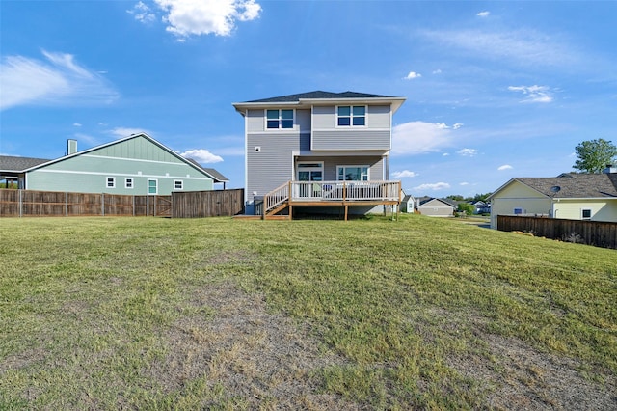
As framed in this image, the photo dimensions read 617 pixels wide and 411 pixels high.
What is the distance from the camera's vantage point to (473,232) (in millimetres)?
10727

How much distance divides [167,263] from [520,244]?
9001 millimetres

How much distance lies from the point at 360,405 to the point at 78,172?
28.6m

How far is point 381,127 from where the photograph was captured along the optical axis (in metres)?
16.0

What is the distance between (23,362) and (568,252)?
10833 mm

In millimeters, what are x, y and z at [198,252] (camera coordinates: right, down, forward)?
(-2265, 960, 6559)

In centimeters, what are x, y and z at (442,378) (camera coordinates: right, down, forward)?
(109, 140, 259)

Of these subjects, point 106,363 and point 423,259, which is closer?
point 106,363

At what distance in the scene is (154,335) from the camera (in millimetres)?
3281

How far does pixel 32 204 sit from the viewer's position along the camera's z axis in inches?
771

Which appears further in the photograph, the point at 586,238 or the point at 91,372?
the point at 586,238

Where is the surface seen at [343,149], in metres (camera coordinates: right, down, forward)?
(1.77, -2.84, 16.11)

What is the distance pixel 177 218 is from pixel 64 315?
14.3m

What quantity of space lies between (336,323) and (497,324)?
5.90ft

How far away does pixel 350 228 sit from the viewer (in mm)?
10711

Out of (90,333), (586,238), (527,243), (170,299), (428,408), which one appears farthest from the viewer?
(586,238)

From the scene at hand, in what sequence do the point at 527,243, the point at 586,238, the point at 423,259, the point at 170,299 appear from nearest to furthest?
the point at 170,299
the point at 423,259
the point at 527,243
the point at 586,238

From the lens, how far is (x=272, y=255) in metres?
6.36

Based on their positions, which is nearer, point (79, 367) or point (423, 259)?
point (79, 367)

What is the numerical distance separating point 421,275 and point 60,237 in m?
8.84

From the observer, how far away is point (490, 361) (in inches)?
113

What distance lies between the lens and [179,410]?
7.36 feet

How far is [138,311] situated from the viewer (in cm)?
382
